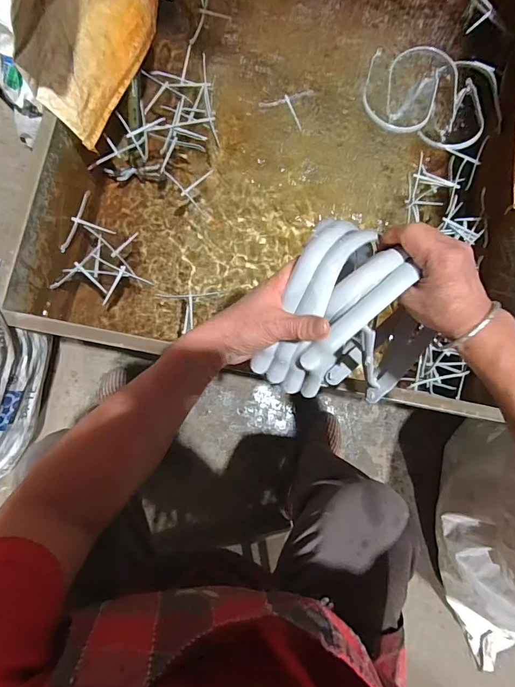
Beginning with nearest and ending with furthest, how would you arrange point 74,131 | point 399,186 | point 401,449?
point 74,131 → point 399,186 → point 401,449

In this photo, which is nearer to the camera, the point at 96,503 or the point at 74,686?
the point at 74,686

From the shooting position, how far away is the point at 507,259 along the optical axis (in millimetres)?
757

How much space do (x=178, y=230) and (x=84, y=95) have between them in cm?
27.3

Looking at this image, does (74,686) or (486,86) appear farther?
(486,86)

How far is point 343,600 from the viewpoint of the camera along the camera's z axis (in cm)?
37.8

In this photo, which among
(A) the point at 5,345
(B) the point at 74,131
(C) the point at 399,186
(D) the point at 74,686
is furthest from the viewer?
(C) the point at 399,186

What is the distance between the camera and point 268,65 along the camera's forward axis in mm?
753

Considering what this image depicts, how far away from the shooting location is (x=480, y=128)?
79.4 centimetres

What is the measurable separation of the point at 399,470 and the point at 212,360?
0.680m

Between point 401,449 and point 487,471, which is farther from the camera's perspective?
point 401,449

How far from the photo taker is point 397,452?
2.807 ft

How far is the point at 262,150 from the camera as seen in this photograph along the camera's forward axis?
2.462 ft

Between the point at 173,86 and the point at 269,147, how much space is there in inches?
8.70

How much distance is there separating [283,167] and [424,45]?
41.8 centimetres

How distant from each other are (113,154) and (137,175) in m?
0.085

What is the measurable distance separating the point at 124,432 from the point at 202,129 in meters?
0.655

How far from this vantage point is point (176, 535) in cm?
79.1

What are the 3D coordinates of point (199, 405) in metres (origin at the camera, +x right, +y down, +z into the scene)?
(-0.129, 0.136, 0.831)

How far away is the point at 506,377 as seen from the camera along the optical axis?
307 millimetres

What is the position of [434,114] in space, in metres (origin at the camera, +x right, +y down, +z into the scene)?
(0.368, -0.478, 0.787)

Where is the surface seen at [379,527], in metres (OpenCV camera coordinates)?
(0.120, 0.181, 0.371)

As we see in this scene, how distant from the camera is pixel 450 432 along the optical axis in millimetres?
834
